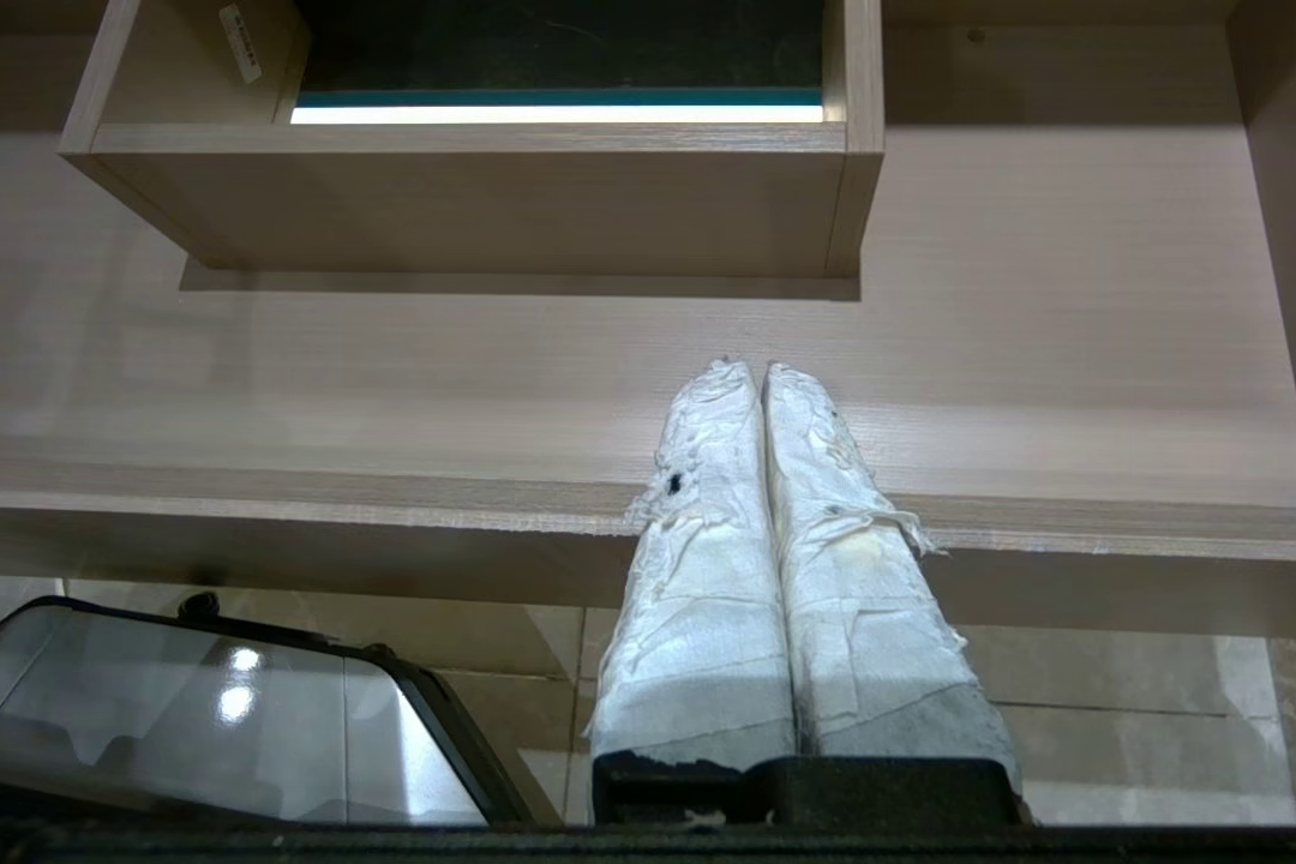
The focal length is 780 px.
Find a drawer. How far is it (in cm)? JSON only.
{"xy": [594, 199], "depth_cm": 41.2}
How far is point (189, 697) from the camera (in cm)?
43.6
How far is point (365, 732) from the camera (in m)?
0.427
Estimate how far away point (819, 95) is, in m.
0.570
